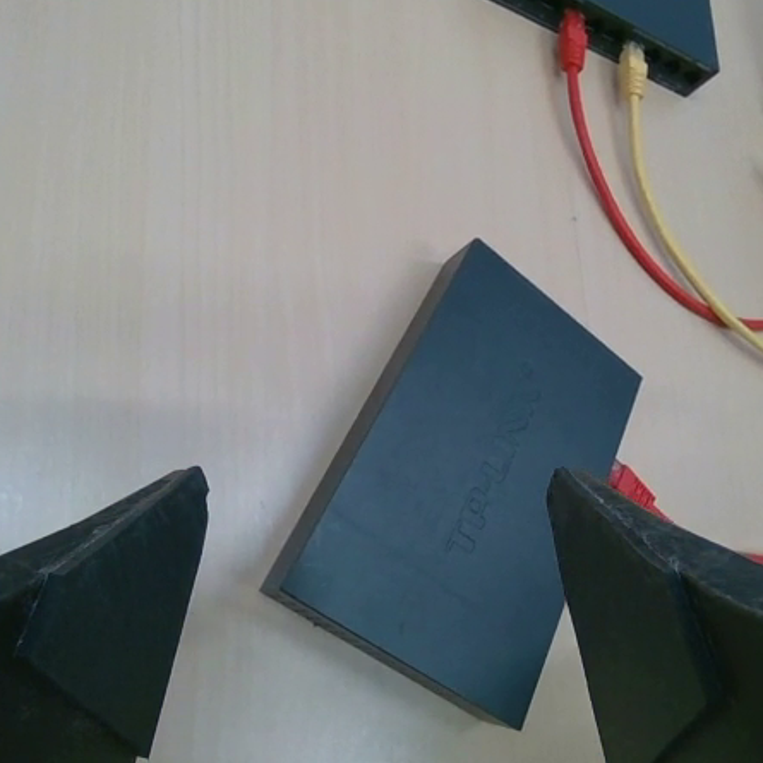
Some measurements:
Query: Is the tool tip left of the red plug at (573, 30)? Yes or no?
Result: Yes.
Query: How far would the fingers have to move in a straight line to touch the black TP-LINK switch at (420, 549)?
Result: 82 millimeters.
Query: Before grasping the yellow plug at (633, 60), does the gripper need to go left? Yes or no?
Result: No.
